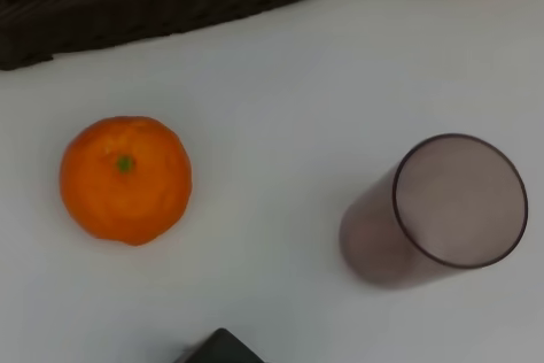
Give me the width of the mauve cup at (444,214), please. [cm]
Around 6.3 cm
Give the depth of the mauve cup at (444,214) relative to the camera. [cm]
Around 36.5 cm
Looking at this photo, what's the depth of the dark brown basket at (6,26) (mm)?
Around 355 mm
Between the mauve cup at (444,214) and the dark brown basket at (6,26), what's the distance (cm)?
Around 24.4 cm
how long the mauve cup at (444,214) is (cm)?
Around 10.7 cm
